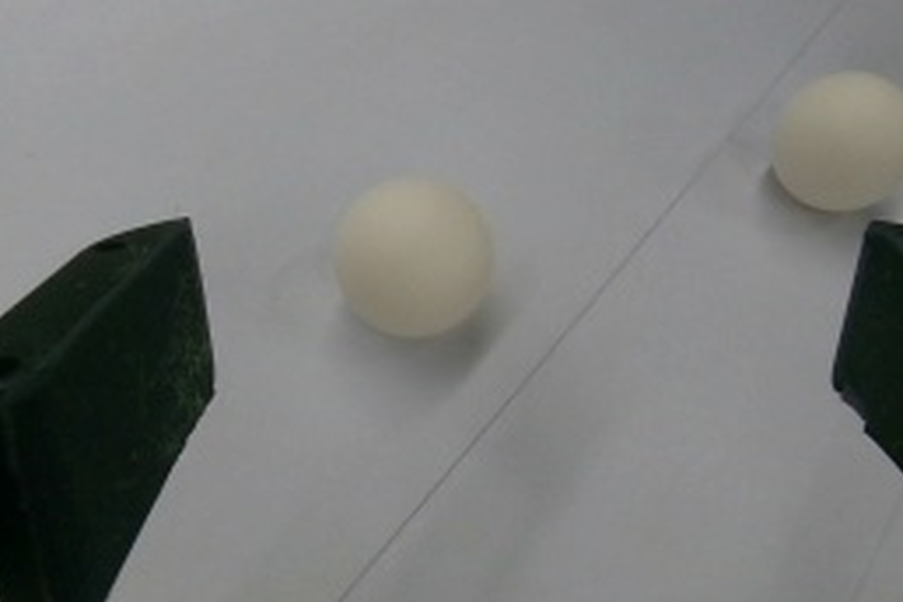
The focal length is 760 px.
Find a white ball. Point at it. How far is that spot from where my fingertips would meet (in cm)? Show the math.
Where the fingertips would meet: at (508, 292), depth ≈ 10.8 cm
White ball: at (848, 141), depth ≈ 20.7 cm
Forward = object depth - fingertip depth = 20.7 - 10.8 = 9.9 cm
Right of the fingertips ≈ 9.8 cm
Down from the fingertips ≈ -4.6 cm
Total distance = √(forward² + right² + down²) = √(9.9² + 9.8² + (-4.6)²) = 14.7 cm
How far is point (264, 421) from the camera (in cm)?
18.7
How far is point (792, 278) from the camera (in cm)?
22.1
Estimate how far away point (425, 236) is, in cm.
17.6
